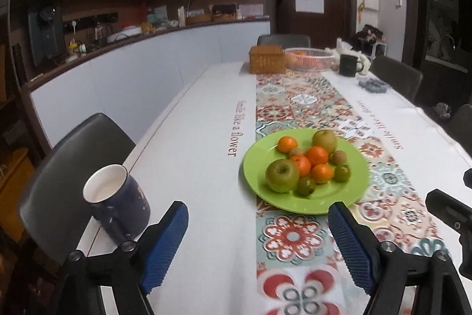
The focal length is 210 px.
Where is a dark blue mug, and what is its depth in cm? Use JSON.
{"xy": [121, 206], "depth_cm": 22.1}
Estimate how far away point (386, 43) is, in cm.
169.2
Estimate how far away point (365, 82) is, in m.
0.723
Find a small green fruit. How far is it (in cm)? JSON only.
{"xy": [342, 172], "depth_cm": 31.7}
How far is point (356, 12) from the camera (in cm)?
174.9
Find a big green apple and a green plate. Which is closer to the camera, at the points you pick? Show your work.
Big green apple: pixel (282, 172), depth ~ 28.8 cm
Green plate: pixel (263, 152), depth ~ 38.7 cm
Comparison: 28.8 < 38.7
Closer to the camera: big green apple
